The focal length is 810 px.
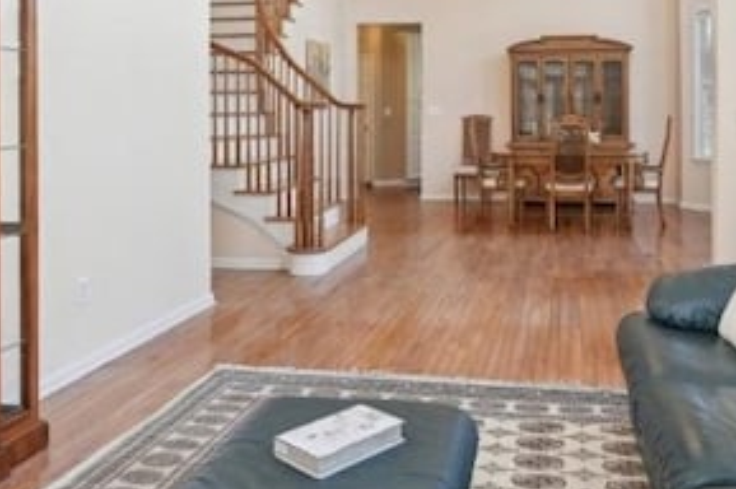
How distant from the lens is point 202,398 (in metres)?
3.48

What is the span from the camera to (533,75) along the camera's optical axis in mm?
9260

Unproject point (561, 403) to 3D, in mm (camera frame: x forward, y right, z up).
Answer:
(3249, 776, -619)

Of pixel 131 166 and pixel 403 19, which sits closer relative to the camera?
pixel 131 166

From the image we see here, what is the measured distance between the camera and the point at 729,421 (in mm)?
1947

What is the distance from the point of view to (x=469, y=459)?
1942 millimetres

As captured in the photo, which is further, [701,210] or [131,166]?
[701,210]

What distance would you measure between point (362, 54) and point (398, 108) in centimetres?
135

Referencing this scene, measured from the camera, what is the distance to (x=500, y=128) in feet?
32.0

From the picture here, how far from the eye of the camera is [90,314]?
386 centimetres

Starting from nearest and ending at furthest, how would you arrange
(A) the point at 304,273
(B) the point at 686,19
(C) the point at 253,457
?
(C) the point at 253,457, (A) the point at 304,273, (B) the point at 686,19

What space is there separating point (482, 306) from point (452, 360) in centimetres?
100

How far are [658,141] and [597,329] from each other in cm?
569

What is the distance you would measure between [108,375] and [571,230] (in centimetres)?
479

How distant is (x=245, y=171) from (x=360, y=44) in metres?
5.02

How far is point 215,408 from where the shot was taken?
3.37 meters

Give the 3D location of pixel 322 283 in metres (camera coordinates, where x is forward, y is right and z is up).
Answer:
(5.52, -0.28, -0.24)

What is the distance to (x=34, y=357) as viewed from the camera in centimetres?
303

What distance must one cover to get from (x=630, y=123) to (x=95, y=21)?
6.98 m

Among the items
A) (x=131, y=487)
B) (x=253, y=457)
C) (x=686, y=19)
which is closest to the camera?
(x=253, y=457)

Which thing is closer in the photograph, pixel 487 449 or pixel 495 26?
pixel 487 449

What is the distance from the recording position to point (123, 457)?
297cm

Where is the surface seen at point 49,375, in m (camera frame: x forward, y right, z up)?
(3.61, -1.29, -0.51)
